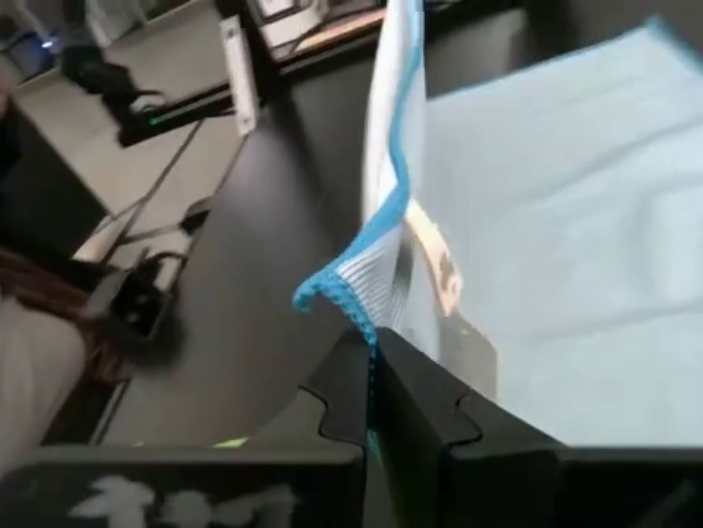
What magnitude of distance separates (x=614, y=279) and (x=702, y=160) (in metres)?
0.106

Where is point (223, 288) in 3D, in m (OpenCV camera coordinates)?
(-0.101, 0.019, 0.365)

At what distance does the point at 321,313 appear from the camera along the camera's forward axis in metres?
0.308

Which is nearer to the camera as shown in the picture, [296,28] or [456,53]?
[456,53]

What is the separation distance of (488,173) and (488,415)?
0.313 metres

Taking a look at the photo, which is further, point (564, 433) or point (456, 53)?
point (456, 53)

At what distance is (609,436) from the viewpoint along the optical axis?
0.198 m

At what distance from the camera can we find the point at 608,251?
0.872 feet

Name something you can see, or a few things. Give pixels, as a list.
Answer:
- small tag [432, 267]

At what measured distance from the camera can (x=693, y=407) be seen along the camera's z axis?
0.195 metres

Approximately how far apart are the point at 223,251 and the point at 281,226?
0.056 m

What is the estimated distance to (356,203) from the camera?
385 millimetres

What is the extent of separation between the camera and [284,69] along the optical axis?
0.654 metres

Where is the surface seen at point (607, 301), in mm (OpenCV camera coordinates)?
(127, 19, 244)

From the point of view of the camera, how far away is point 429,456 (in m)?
0.064

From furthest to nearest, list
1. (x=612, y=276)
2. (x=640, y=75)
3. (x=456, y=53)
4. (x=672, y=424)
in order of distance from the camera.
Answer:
1. (x=456, y=53)
2. (x=640, y=75)
3. (x=612, y=276)
4. (x=672, y=424)

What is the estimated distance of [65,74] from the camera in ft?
2.103

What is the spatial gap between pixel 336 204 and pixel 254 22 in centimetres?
35.1
